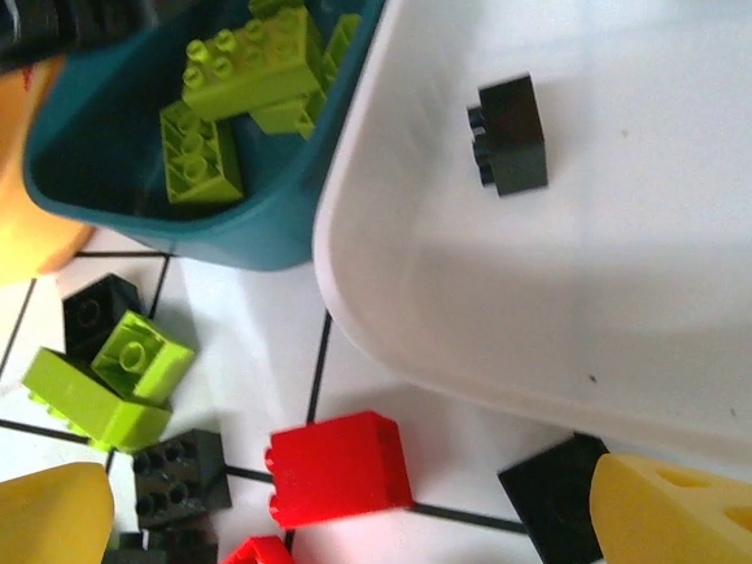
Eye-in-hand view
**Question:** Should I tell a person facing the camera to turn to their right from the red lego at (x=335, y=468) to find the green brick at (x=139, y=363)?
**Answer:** yes

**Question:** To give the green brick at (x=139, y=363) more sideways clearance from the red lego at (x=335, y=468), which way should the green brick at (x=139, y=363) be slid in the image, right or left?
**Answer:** left

